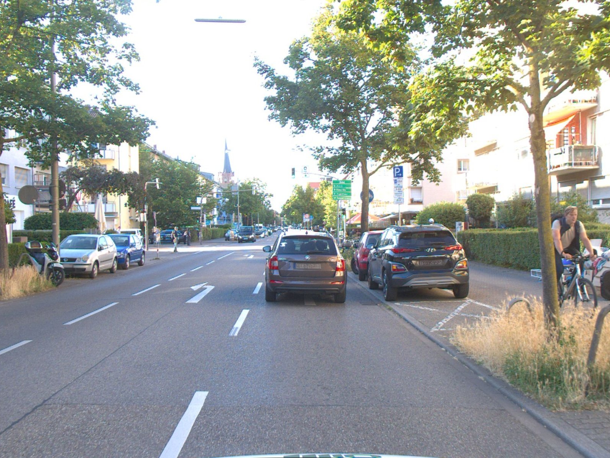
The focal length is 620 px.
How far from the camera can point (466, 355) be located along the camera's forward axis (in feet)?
25.2

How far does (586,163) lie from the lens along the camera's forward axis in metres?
29.7

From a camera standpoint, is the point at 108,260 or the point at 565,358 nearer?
the point at 565,358

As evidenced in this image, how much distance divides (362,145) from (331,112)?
1636 mm

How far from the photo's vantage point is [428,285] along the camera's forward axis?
13.1 metres

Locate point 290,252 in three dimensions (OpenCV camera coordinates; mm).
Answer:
(-293, 436, 12141)

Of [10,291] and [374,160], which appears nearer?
[10,291]

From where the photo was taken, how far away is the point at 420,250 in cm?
1298

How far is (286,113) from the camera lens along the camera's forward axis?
23.1 meters

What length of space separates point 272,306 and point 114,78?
8657 millimetres

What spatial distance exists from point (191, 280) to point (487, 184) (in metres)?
28.0

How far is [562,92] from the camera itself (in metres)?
6.93

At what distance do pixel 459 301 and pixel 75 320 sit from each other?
295 inches

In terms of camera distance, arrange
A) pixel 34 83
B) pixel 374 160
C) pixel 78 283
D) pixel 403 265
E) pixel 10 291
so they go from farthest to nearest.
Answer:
pixel 374 160 > pixel 78 283 > pixel 34 83 > pixel 10 291 > pixel 403 265

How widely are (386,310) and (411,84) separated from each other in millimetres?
4904

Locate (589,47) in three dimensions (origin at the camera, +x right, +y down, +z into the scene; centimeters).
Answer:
(282, -172, 613)

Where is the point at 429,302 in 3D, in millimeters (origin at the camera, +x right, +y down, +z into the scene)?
(2563, 1443, 12671)

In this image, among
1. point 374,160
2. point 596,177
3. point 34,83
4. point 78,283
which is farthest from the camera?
point 596,177

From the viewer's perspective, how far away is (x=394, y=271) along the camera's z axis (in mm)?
13040

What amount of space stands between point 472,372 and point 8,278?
43.5ft

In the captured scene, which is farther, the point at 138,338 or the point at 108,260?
the point at 108,260

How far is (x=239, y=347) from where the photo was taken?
7.96 metres

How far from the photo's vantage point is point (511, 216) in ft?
113
